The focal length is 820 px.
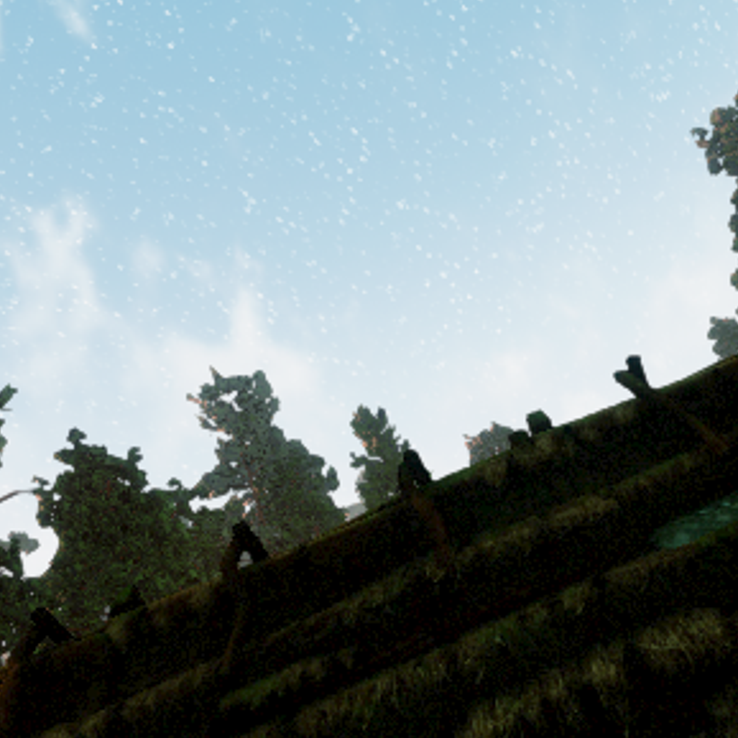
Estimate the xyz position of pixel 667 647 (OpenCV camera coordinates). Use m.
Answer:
(1.63, 1.53, 4.11)

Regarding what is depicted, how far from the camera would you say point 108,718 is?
622cm

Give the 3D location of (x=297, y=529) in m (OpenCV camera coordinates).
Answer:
(-5.09, 12.79, 64.91)

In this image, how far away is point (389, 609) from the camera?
5.95m

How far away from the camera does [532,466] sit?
692 cm

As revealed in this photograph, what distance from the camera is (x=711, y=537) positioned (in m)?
4.84

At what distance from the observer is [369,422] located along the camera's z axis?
72.5 m

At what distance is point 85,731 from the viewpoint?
622cm

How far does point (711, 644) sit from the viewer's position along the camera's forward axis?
4.02 meters

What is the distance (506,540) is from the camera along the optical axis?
5.98m

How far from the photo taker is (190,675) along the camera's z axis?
625cm

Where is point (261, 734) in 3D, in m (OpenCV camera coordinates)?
(-0.64, 2.29, 5.08)
